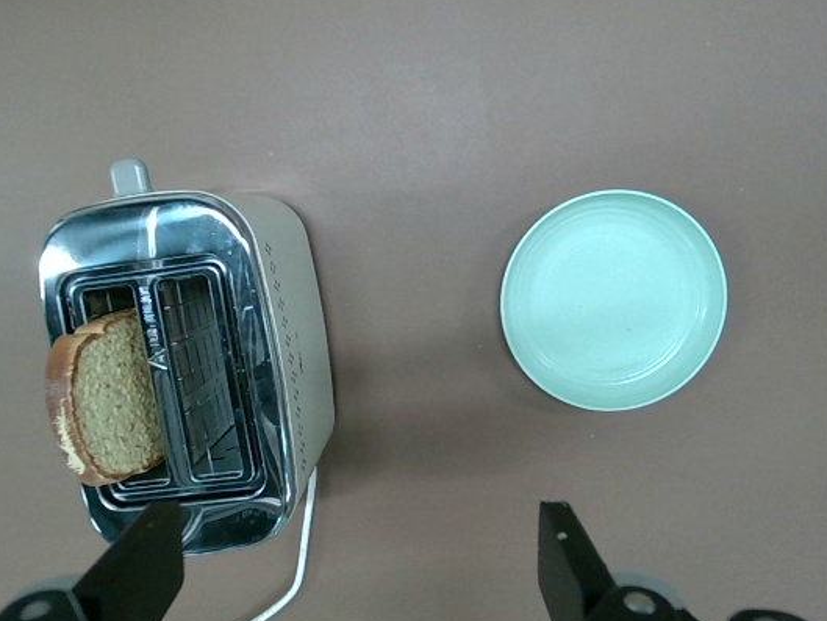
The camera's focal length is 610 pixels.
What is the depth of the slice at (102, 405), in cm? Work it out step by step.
Real span ≈ 10.1 cm
Edges: (85, 325), (118, 480)
Span in pixels = √((118 − 85)² + (480 − 325)²) = 158 px
Depth = focal length × real span ÷ span in pixels = 610 × 10.1 ÷ 158 = 39.0 cm
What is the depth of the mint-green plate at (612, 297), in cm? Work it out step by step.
Real span ≈ 19.9 cm
Edges: (501, 300), (726, 300)
Span in pixels = 726 − 501 = 225 px
Depth = focal length × real span ÷ span in pixels = 610 × 19.9 ÷ 225 = 54.0 cm
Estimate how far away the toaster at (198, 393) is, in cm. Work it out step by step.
Real span ≈ 24.6 cm
Edges: (160, 191), (228, 548)
Span in pixels = √((228 − 160)² + (548 − 191)²) = 363 px
Depth = focal length × real span ÷ span in pixels = 610 × 24.6 ÷ 363 = 41.3 cm
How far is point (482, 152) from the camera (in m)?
0.55
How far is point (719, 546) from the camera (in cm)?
58.3
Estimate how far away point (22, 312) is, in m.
0.59
